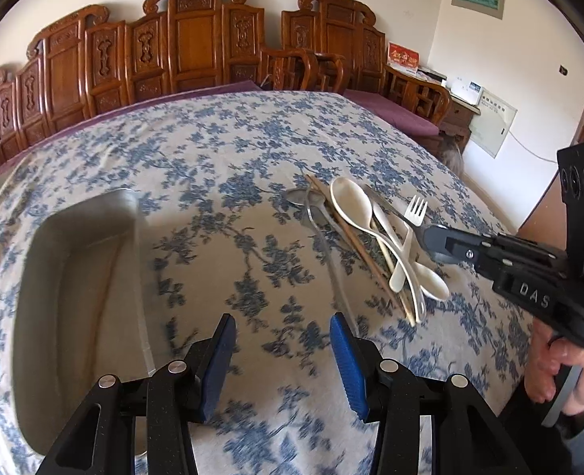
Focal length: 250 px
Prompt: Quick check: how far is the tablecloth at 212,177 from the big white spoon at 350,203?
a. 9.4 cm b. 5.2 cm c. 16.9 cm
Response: c. 16.9 cm

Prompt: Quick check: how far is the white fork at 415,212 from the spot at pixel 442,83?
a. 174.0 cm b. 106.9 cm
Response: a. 174.0 cm

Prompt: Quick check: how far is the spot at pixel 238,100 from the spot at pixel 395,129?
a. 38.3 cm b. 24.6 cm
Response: a. 38.3 cm

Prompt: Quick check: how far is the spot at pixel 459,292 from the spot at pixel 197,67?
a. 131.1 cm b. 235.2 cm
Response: a. 131.1 cm

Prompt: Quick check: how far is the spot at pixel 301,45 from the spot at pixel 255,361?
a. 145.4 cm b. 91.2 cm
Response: a. 145.4 cm

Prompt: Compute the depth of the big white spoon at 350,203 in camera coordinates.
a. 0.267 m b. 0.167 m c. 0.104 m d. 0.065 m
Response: a. 0.267 m

